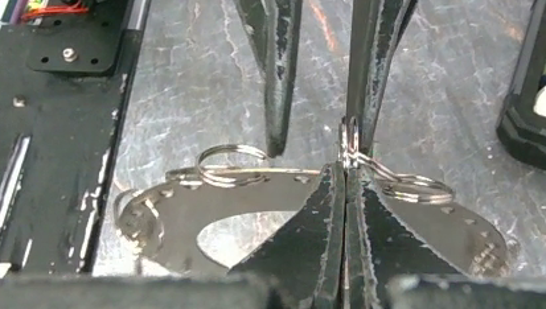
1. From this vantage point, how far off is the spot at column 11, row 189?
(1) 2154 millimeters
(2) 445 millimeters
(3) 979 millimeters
(2) 445 millimeters
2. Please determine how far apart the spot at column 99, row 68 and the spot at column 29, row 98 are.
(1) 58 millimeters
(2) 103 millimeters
(1) 58 millimeters
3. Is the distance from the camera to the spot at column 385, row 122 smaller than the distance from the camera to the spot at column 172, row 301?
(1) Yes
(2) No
(2) No
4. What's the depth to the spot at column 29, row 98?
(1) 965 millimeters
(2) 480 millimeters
(2) 480 millimeters
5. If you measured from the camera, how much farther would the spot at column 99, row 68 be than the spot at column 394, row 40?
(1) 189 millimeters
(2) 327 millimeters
(2) 327 millimeters
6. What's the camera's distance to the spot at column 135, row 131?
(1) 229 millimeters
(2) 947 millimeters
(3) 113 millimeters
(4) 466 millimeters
(4) 466 millimeters
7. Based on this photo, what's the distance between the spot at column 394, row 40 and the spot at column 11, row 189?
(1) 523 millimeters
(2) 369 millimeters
(2) 369 millimeters
